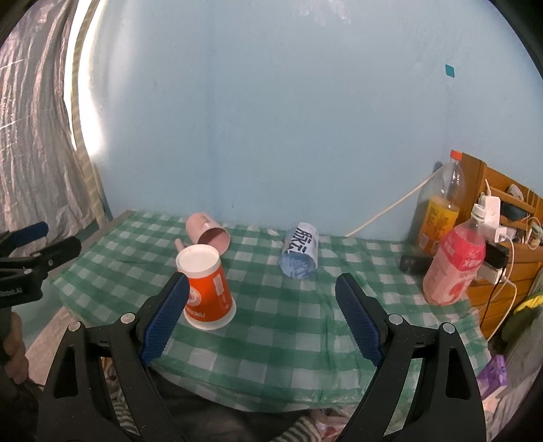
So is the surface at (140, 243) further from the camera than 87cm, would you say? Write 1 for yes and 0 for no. 0
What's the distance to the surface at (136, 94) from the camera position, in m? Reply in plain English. The estimated depth of the surface at (136, 94) from the camera is 0.440m.
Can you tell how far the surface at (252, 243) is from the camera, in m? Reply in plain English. The surface at (252, 243) sits 0.484m from the camera.
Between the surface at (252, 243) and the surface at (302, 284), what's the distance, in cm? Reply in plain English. A straight line from the surface at (252, 243) to the surface at (302, 284) would be 16.3cm long.
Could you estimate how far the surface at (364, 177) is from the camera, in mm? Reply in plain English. From the viewpoint of this photo, the surface at (364, 177) is 433mm away.
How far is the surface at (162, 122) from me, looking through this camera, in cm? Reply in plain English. The depth of the surface at (162, 122) is 46.9cm.
